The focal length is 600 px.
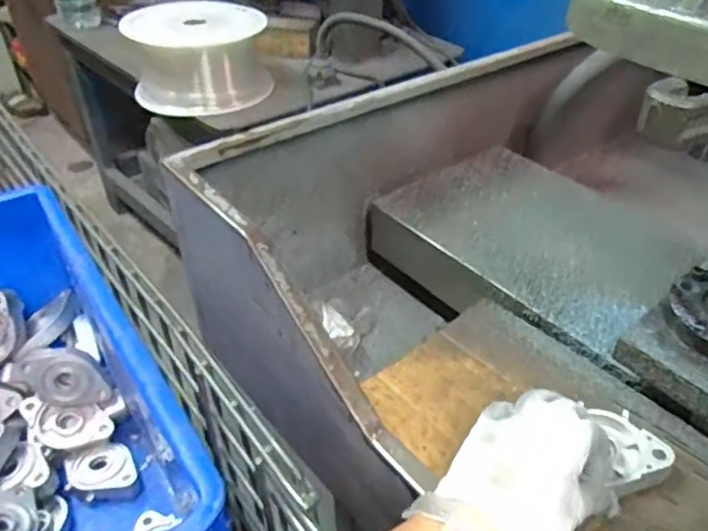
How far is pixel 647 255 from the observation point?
26.39 inches

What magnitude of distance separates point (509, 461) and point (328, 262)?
0.482 metres

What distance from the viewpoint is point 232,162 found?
0.641 meters

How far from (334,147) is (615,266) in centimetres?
35.6

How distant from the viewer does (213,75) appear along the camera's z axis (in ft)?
4.606

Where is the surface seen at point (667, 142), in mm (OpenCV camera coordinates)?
(163, -64, 294)

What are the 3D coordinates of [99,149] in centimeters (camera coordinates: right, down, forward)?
(-86.6, -40.6, 217.5)

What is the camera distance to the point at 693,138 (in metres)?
0.294

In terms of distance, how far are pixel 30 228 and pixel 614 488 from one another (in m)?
0.702

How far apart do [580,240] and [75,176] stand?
231.7cm

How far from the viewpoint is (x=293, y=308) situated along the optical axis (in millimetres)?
476

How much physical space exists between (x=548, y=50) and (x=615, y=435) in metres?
0.592

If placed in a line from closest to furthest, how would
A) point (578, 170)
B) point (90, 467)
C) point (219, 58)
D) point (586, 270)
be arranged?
point (586, 270), point (90, 467), point (578, 170), point (219, 58)

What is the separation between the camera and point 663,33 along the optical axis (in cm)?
29.8

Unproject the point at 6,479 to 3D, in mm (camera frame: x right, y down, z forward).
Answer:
(-366, 227, 694)

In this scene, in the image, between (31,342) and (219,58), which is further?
(219,58)

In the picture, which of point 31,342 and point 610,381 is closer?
point 610,381

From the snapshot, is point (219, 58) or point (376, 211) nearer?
point (376, 211)

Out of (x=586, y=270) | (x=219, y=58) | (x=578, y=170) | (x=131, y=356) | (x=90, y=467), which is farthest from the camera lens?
(x=219, y=58)

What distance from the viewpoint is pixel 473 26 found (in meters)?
1.690

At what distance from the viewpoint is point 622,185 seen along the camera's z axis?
3.424 ft

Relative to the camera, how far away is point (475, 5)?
5.497 feet

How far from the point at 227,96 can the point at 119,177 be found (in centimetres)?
91.9
